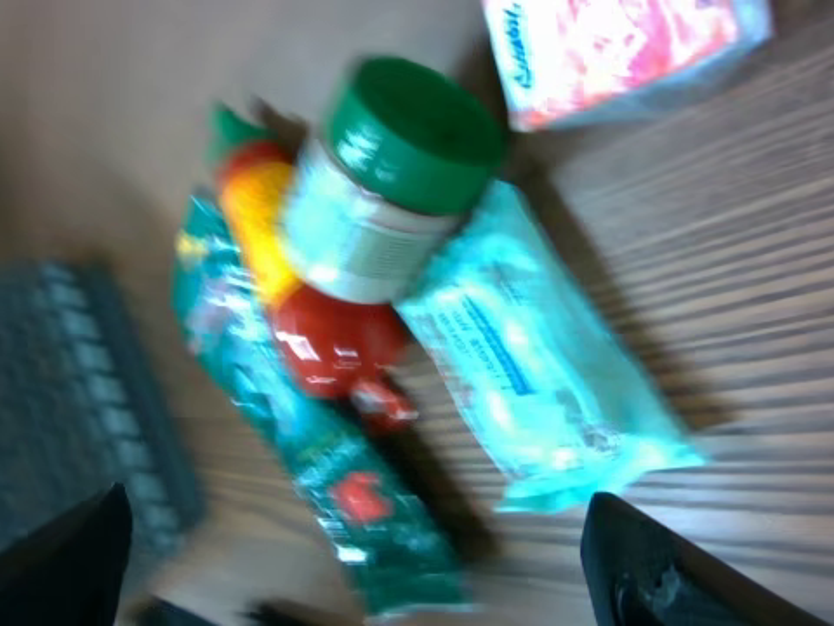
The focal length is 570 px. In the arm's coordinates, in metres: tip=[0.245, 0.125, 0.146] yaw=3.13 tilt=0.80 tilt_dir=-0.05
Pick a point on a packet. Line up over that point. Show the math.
Packet: at (563, 409)
Going straight down, the gripper lands at: (682, 287)
Gap right in the picture: about -0.020 m
Gap up in the picture: about -0.045 m
Picture right, in the arm's axes = (cos(yaw), sin(yaw)) = (cos(3.13), sin(3.13)) = (-1.000, 0.012)
Picture up, in the arm's axes = (-sin(yaw), cos(yaw)) = (-0.012, -1.000)
Move = gap right * picture right + gap up * picture up = -0.020 * (-1.000, 0.012) + (-0.045) * (-0.012, -1.000) = (0.021, 0.045) m
Target = tip + move = (0.245, 0.125) + (0.021, 0.045) = (0.266, 0.170) m
Length of the move = sqrt(0.021^2 + 0.045^2) = 0.050 m
Lined up before the move (within 0.02 m)? 0.050 >= 0.02, so no
